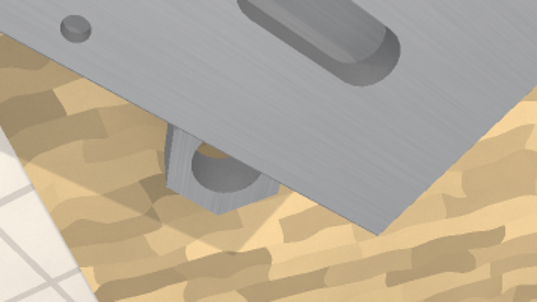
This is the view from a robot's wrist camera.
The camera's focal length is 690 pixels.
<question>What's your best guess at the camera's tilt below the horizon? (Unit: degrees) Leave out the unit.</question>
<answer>54</answer>
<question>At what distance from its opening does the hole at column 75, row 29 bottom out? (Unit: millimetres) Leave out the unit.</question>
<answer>4</answer>
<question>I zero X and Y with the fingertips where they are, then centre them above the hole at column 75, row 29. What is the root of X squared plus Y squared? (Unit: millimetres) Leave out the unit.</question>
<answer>40</answer>
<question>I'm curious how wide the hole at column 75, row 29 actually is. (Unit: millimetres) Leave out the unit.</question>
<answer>5</answer>
